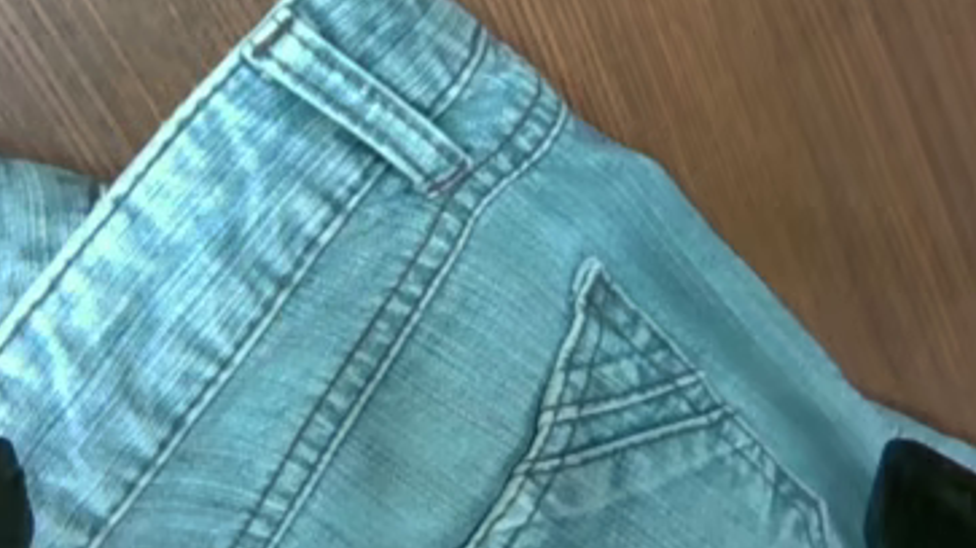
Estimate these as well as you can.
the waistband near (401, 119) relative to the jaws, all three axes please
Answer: left 0.010 m, up 0.005 m and forward 0.093 m
